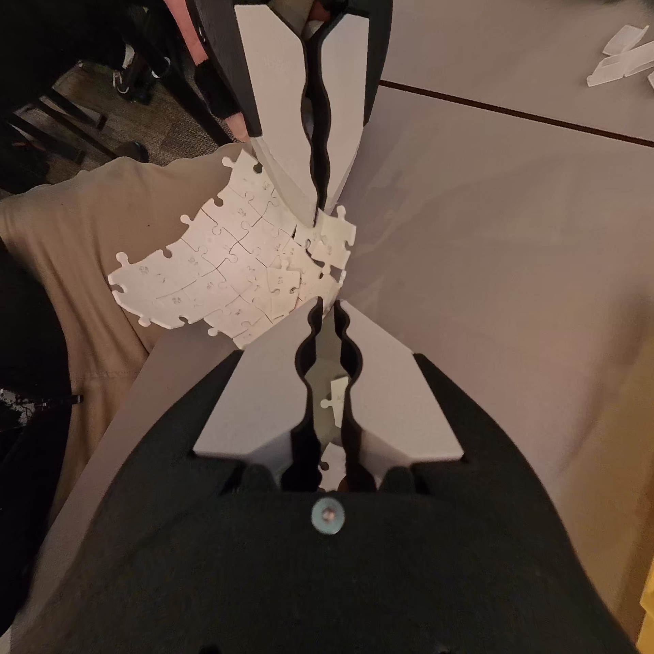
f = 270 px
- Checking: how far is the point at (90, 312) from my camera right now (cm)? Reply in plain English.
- Its depth is about 28.0 centimetres.
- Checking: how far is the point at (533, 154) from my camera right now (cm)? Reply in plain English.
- Its depth is about 15.9 centimetres.
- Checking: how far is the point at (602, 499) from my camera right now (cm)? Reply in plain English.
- Its depth is about 12.8 centimetres.
